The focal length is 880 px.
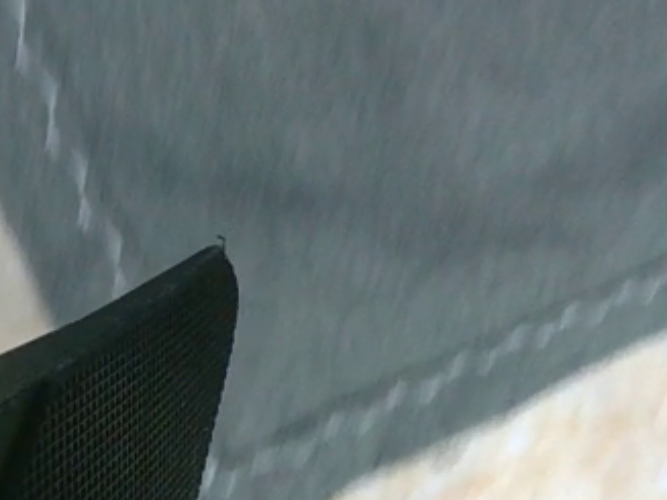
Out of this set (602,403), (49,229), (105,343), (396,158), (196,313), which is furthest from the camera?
(602,403)

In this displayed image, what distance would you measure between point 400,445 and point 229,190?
3.89 inches

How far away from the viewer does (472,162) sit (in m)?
0.284

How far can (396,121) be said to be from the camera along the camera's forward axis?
0.276 meters

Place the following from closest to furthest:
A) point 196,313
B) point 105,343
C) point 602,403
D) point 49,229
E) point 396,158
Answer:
1. point 105,343
2. point 196,313
3. point 49,229
4. point 396,158
5. point 602,403

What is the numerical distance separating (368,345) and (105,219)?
87mm

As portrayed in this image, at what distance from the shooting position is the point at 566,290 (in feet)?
0.984

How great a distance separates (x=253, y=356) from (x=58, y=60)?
0.100 m

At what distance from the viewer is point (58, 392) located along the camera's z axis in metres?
0.097

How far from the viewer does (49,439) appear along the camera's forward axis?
95 mm

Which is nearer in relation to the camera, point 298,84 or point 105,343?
point 105,343

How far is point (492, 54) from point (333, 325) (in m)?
0.100

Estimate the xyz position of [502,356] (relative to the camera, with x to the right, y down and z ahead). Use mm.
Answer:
(57, 36, 297)

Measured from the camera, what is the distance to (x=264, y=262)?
271 mm

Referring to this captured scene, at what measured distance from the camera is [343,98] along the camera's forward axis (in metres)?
0.270

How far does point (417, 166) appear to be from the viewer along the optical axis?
27.9cm

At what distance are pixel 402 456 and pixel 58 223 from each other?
127mm

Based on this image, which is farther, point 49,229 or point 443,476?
point 443,476

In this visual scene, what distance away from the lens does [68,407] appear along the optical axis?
9.9 centimetres

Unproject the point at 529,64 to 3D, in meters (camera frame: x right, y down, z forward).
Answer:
(0.065, -0.062, 0.285)

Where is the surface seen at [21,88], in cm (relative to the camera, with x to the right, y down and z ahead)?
(-8.1, -4.3, 24.8)

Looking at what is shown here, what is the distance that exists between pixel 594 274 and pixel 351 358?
0.296ft

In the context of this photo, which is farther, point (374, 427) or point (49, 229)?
point (374, 427)
